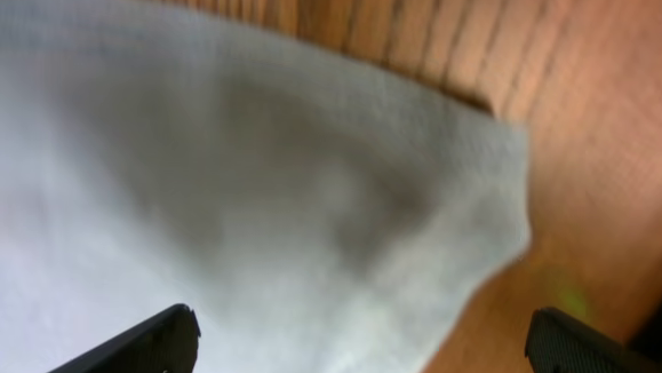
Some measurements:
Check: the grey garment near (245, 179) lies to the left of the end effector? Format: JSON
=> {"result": true}
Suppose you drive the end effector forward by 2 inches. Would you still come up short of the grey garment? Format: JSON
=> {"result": false}
